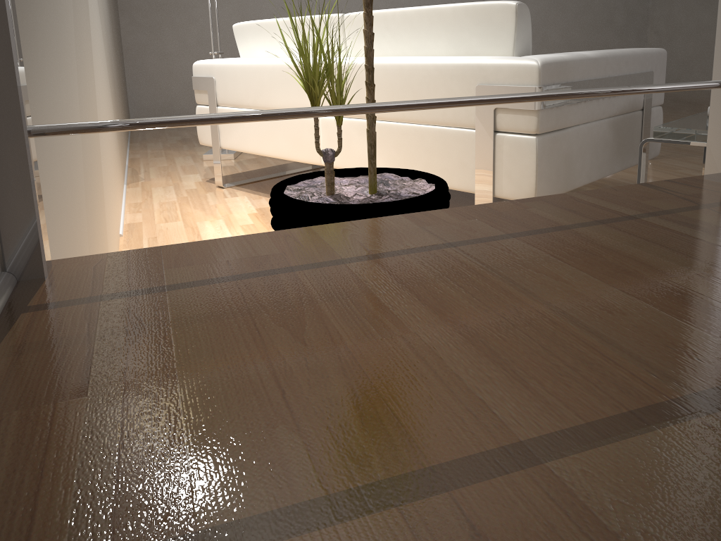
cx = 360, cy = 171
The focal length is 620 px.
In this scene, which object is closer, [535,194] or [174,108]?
[535,194]

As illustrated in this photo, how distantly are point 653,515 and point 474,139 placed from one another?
158cm

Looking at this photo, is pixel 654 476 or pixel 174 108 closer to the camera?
pixel 654 476

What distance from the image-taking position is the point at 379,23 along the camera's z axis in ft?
7.04

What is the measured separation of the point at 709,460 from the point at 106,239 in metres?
1.51

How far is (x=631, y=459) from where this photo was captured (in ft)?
0.86

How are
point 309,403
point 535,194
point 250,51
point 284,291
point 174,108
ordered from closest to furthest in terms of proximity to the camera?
point 309,403
point 284,291
point 535,194
point 250,51
point 174,108

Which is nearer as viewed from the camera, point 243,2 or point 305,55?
point 305,55

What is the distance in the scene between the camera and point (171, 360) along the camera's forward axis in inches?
14.1

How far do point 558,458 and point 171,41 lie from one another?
231 inches

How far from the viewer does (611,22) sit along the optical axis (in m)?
7.29

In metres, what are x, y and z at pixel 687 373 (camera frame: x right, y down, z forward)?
(0.17, 0.11, 0.33)

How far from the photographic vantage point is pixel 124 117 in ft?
13.5

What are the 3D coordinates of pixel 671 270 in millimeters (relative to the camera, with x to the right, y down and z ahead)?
(236, 75, 469)

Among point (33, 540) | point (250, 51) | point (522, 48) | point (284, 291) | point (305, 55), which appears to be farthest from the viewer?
point (250, 51)

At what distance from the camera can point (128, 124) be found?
0.51 metres

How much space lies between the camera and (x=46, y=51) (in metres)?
0.85

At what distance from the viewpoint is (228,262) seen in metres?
0.52

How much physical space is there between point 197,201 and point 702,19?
636 centimetres

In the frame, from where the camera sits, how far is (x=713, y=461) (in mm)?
259

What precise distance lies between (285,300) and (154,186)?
8.64 feet

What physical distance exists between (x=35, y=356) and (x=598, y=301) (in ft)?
1.18

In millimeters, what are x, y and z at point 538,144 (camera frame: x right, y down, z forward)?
(473, -72, 1642)
